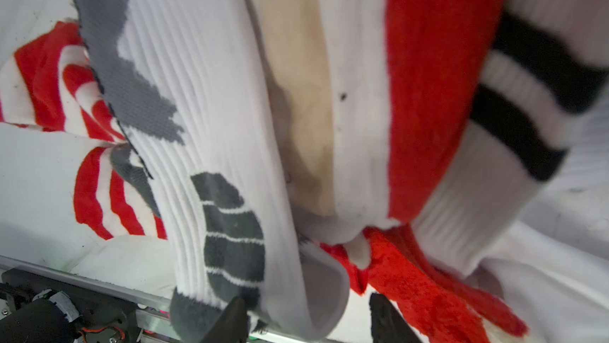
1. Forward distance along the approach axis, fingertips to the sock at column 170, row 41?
0.024 m
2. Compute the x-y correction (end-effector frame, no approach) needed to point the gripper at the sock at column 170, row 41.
left: 0.045 m; up: 0.088 m
